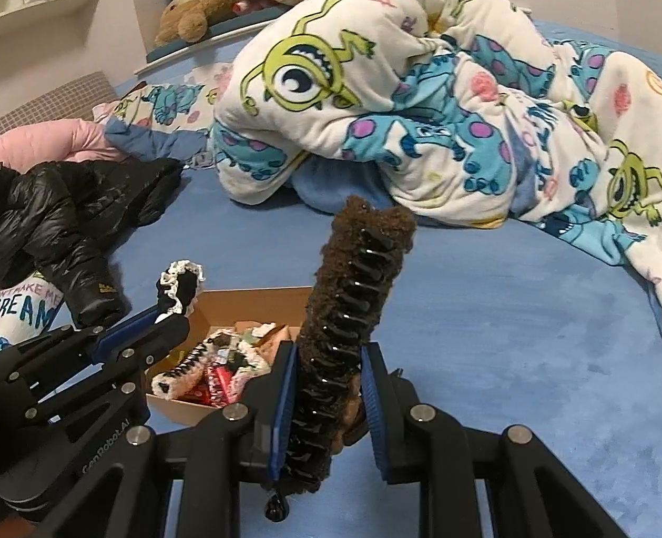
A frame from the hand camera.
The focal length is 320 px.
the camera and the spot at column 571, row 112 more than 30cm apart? Yes.
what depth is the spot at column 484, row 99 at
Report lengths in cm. 48.9cm.
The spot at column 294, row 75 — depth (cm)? 44.2cm.
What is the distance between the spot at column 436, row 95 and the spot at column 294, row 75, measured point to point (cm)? 25.7cm.
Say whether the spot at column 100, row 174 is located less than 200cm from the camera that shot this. Yes.
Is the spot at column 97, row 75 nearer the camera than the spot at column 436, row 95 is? No.
